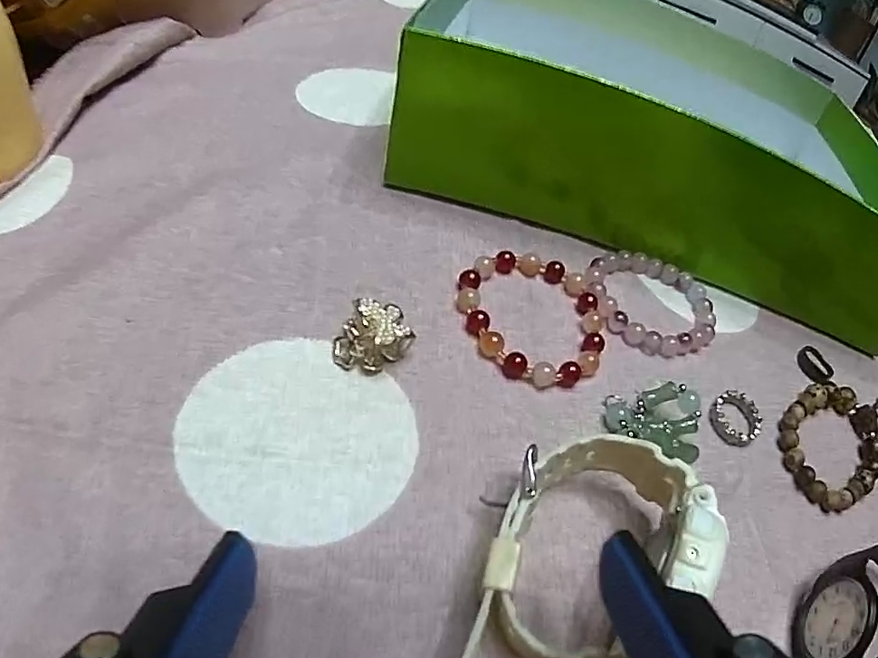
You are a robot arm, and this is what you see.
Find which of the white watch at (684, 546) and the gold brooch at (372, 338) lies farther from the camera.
gold brooch
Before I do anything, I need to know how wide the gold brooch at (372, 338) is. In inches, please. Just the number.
0.9
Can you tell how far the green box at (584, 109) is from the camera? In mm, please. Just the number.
179
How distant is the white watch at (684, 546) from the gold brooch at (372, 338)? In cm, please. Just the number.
10.7
